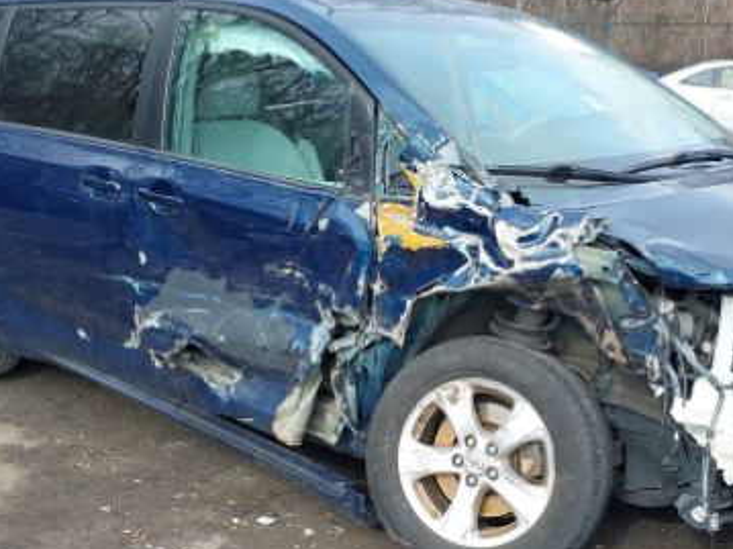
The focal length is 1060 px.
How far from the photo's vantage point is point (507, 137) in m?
3.55

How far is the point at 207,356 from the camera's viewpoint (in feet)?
12.6

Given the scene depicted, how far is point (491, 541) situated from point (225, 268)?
1299 mm

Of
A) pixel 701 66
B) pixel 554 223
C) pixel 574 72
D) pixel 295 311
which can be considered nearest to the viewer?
pixel 554 223

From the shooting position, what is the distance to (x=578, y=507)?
2.98 meters

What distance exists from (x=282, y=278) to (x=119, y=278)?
863 mm

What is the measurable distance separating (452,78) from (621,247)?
103 centimetres

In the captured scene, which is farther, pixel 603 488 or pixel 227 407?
pixel 227 407

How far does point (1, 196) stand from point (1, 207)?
44mm

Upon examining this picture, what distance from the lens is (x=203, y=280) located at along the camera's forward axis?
3764 mm

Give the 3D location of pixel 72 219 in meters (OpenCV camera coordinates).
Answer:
(-1.15, -0.21, 4.23)

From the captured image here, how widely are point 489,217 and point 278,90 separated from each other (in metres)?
1.02

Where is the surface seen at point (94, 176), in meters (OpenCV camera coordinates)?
(-1.03, -0.37, 4.13)

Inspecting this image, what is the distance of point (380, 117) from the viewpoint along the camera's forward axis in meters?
3.36

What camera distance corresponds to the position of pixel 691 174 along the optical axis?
11.8 ft

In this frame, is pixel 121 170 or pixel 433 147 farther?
pixel 121 170

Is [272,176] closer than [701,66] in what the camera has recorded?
Yes

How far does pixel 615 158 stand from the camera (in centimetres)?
363

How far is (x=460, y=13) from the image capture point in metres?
4.19

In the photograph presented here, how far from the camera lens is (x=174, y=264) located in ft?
12.6

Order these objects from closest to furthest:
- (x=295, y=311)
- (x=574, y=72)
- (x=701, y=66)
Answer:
(x=295, y=311) → (x=574, y=72) → (x=701, y=66)

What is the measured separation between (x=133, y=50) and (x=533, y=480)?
2.25 m

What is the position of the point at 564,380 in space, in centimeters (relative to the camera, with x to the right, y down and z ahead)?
(57, 30, 299)
